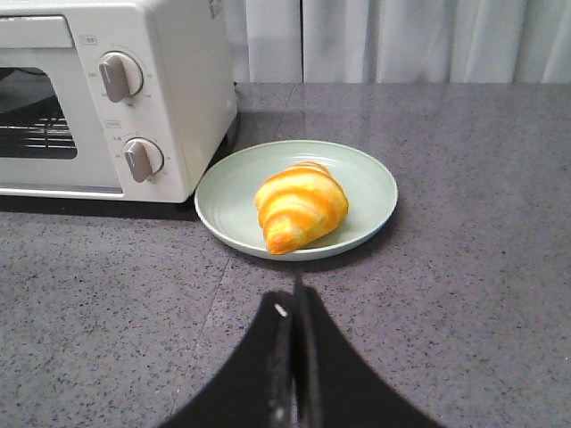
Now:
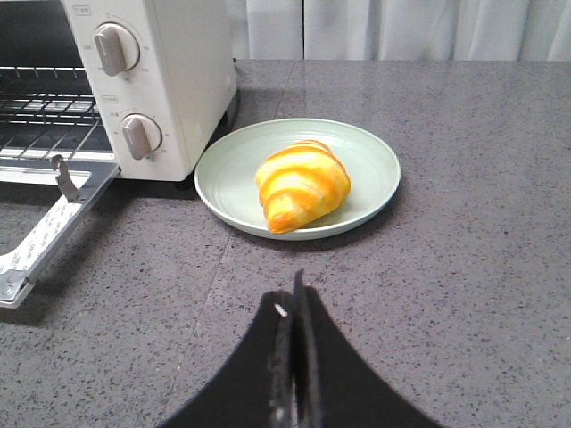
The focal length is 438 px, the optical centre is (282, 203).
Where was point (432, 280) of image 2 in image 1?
[430, 300]
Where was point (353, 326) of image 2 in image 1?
hidden
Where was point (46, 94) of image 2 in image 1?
[49, 119]
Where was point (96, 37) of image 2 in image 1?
[101, 66]
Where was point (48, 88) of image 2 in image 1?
[52, 112]
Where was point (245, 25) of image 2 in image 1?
[246, 49]
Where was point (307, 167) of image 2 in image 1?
[306, 188]
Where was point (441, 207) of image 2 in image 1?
[438, 227]
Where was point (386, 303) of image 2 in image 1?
[385, 324]
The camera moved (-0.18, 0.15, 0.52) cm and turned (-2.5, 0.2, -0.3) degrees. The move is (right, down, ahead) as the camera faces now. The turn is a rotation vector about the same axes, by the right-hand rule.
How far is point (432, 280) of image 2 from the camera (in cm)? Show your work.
In image 1: (430, 300)
Lens distortion: small
Corrected for the turn = (430, 300) rotated by (2.5, -0.2, 0.3) degrees = (427, 281)
Shift in x = 427 − 432 = -5 px, too small to triangulate
Depth ≈ 33.6 cm
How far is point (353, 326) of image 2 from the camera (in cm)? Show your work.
In image 1: hidden, so can't triangulate
Depth ≈ 30.7 cm
